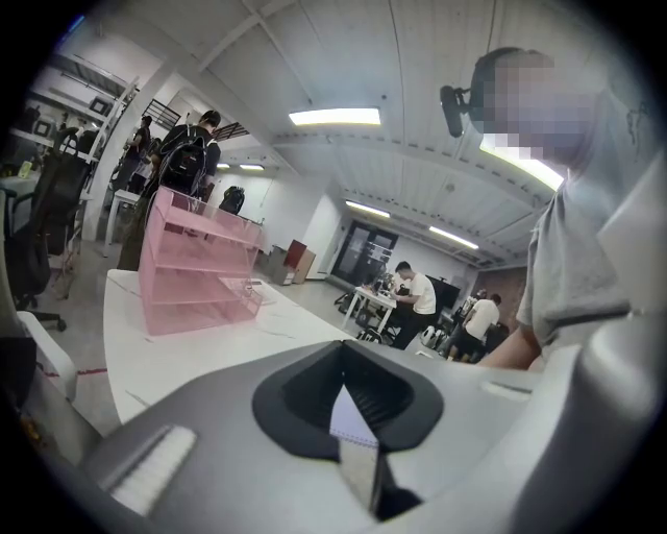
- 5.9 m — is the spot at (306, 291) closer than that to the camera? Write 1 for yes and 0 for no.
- 1
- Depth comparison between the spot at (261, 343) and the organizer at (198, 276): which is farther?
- The spot at (261, 343).
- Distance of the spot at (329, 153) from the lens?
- 2.78 m.
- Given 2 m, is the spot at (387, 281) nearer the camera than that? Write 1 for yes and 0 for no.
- 0
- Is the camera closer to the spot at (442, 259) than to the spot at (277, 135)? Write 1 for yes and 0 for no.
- 0
